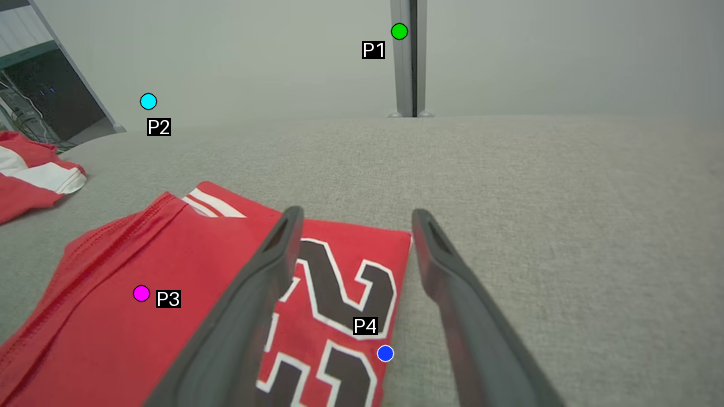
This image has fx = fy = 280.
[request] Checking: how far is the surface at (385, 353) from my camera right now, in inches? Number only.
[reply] 5.0
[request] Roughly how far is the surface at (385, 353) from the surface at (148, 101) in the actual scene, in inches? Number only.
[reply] 40.0
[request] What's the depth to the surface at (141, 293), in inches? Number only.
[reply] 6.1
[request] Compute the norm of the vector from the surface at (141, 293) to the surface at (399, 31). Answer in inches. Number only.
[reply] 22.4
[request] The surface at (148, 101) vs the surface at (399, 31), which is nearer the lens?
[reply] surface at (399, 31)
